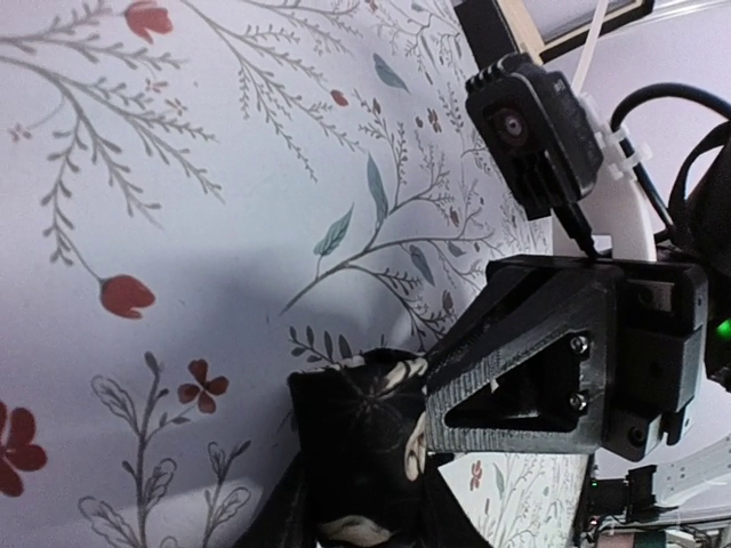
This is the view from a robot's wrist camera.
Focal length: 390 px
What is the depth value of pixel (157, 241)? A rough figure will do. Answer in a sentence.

That's 3 inches.

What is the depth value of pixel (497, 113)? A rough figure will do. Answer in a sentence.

That's 5 inches.

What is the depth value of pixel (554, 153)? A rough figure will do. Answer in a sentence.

That's 4 inches.

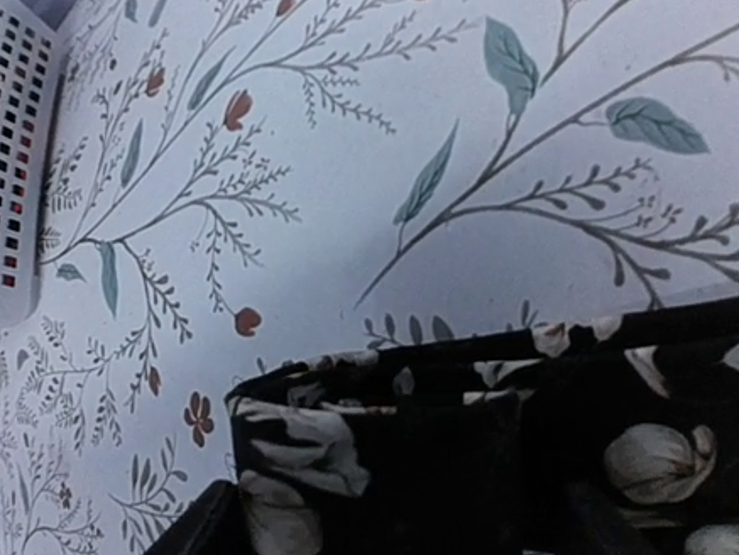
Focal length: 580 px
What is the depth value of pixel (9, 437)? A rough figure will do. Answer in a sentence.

That's 12 inches.

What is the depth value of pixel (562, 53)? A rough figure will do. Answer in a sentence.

That's 5 inches.

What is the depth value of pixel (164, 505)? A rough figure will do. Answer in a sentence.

That's 7 inches.

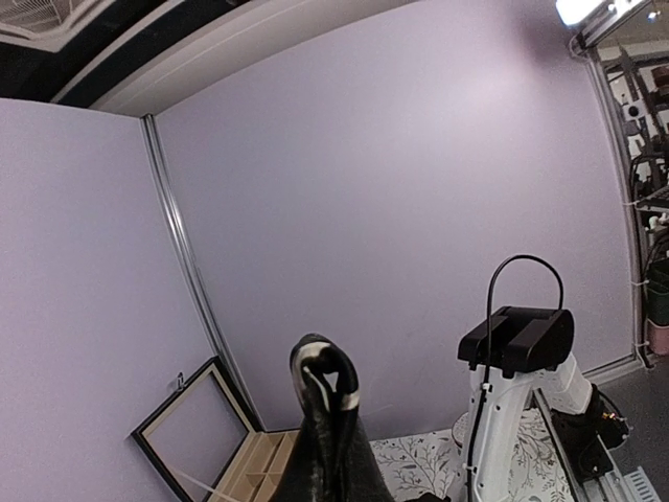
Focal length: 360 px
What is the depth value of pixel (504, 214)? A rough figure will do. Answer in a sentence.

That's 26 inches.

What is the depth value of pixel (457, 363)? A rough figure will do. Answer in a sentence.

That's 29 inches.

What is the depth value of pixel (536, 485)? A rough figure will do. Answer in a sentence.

That's 18 inches.

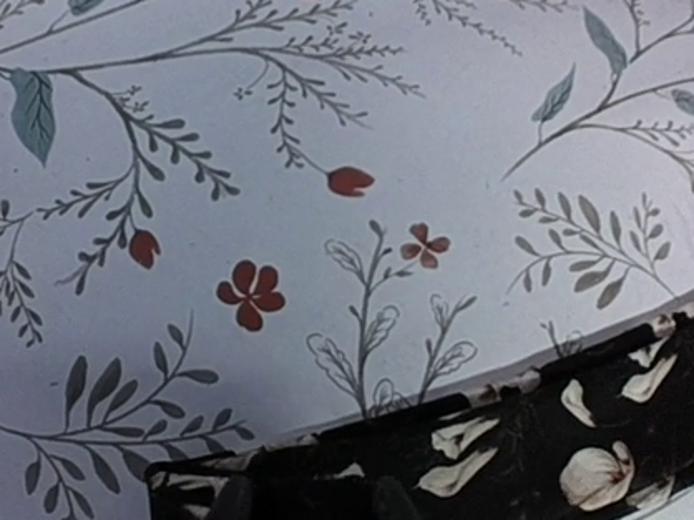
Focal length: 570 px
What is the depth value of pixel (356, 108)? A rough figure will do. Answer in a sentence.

That's 6 inches.

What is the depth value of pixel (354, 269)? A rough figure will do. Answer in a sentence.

That's 6 inches.

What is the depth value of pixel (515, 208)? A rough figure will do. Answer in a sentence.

That's 6 inches.

